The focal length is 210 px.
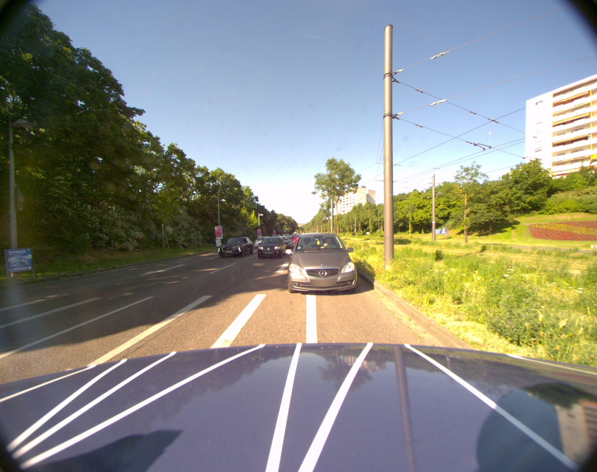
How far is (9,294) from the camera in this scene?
707 cm

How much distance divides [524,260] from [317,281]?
44.0ft

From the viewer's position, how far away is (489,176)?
18.6 m

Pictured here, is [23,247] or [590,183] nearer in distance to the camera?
[23,247]

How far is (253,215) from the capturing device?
52.3 metres

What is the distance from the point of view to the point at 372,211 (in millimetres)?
51874

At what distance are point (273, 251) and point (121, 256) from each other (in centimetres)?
1128

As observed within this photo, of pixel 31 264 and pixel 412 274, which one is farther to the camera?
pixel 31 264

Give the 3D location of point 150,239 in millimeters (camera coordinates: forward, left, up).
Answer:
(18578, 13270, -68)

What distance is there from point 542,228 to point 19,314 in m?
50.4

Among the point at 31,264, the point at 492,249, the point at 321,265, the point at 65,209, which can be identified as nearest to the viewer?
the point at 321,265

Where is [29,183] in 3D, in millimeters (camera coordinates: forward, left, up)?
(9478, 12230, 2466)

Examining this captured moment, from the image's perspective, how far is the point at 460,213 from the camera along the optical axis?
36763mm

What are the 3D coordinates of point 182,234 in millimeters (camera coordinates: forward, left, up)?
(22971, 12787, 387)

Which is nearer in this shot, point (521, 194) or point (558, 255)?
point (558, 255)

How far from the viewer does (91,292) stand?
6.86 m

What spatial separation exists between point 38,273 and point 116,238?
6575 millimetres

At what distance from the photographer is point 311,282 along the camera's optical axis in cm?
498

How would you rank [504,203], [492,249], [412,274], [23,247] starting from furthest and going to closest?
[504,203] > [492,249] > [23,247] > [412,274]

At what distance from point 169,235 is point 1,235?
10265 mm

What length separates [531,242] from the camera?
1089 inches

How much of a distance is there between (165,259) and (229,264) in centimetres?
638

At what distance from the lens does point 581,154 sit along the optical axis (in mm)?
54885
